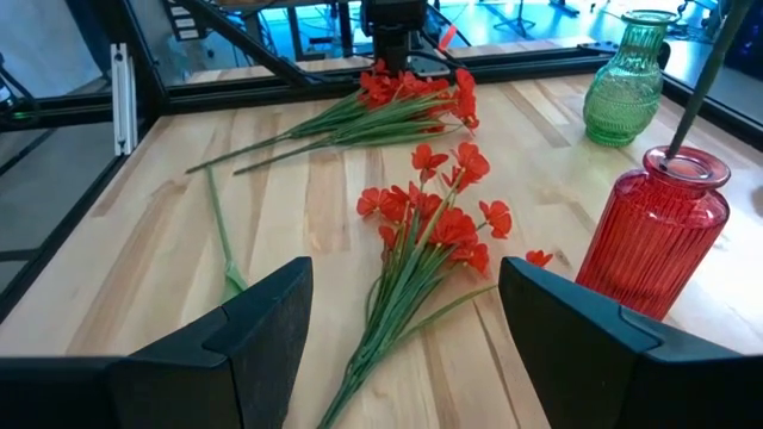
- Locate a green vase with one point. Not visible? Then just say "unknown".
- (628,79)
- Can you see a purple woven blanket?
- No.
